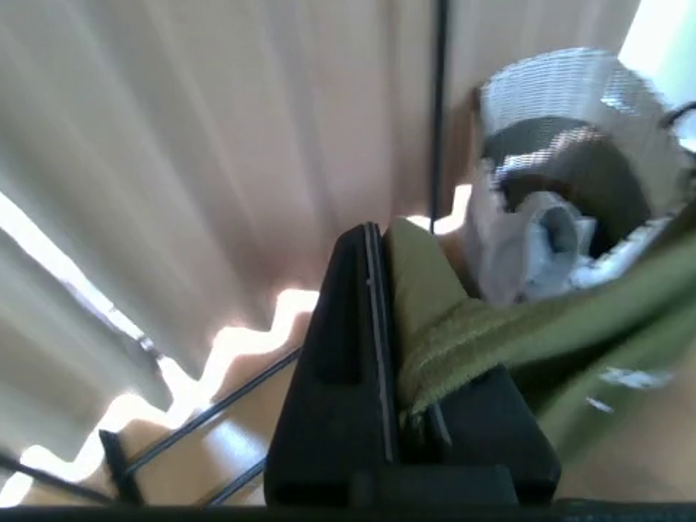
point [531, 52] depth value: 1.041m
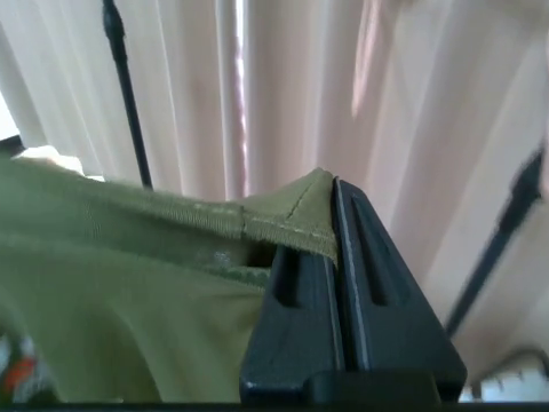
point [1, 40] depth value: 1.255m
